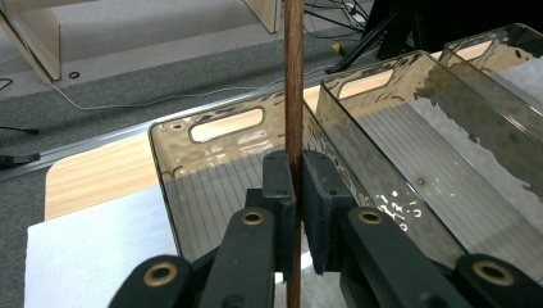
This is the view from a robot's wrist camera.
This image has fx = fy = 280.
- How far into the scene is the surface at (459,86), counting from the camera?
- 31.9 centimetres
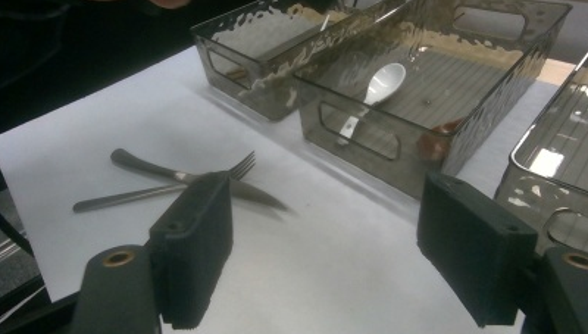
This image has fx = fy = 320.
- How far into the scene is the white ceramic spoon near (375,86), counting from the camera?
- 36.8 centimetres
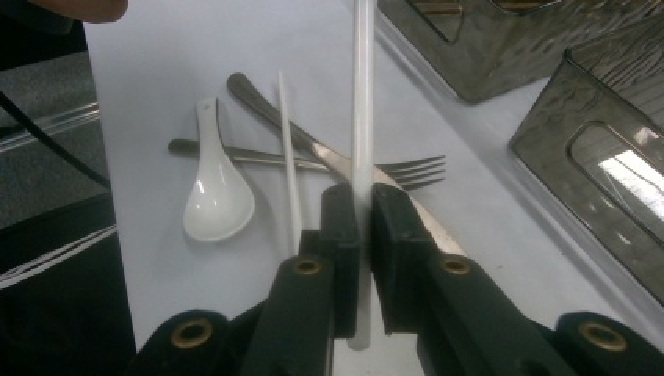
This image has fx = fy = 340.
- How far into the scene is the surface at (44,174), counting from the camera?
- 102.1 centimetres
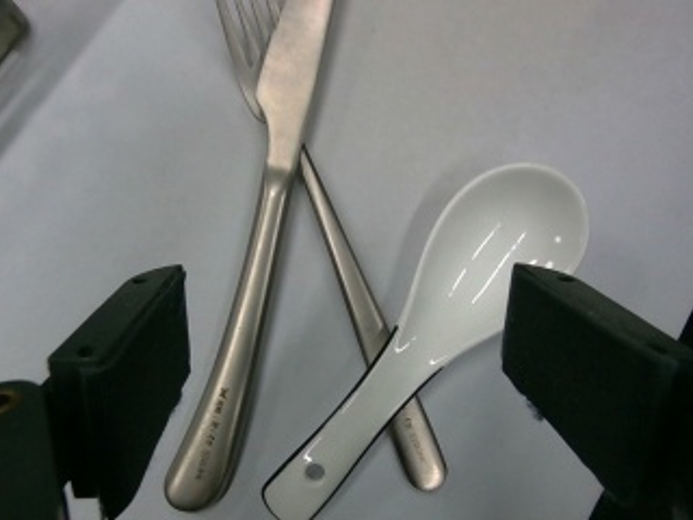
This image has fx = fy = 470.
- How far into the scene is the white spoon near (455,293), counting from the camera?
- 14.9 centimetres
